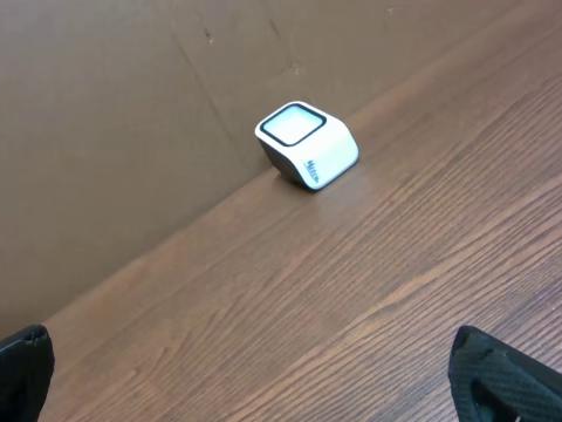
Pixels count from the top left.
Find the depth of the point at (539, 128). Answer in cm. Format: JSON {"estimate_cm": 41.1}
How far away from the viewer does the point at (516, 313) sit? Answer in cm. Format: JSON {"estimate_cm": 26.2}
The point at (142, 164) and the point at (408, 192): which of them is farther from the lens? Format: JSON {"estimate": "point at (142, 164)"}
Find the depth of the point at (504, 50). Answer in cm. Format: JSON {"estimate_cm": 60.3}
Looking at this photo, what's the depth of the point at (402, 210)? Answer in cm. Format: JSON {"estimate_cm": 40.3}
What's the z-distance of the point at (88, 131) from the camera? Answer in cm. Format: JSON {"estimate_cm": 54.3}
